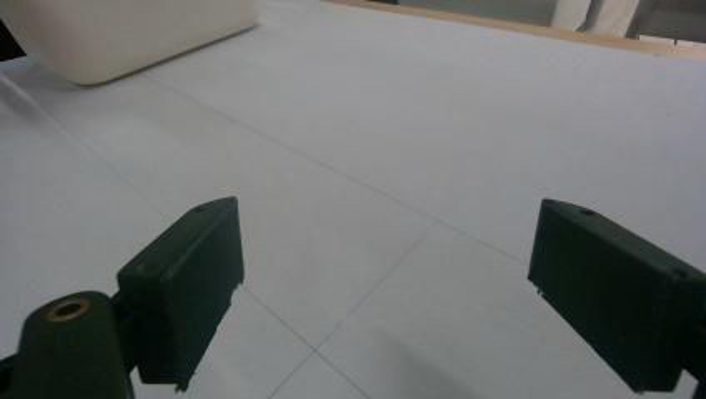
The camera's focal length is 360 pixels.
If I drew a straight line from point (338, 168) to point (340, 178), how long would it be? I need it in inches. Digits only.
0.4
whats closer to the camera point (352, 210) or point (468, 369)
point (468, 369)
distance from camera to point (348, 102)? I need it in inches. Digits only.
11.8
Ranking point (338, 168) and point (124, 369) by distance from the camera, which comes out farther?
point (338, 168)
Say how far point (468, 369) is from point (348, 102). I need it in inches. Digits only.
8.8
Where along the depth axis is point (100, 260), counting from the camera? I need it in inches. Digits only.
7.5
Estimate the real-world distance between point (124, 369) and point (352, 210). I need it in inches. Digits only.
6.3
